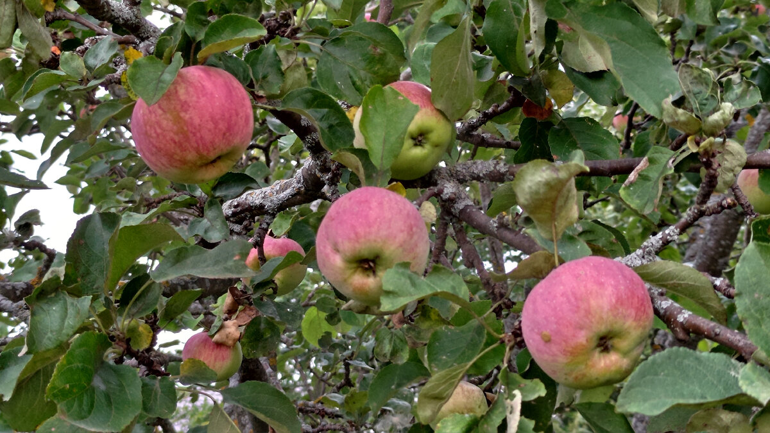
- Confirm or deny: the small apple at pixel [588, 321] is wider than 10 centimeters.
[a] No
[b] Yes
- a
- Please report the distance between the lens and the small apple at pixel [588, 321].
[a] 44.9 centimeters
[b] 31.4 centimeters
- a
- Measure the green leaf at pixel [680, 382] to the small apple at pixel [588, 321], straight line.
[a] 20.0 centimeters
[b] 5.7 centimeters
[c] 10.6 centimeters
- b
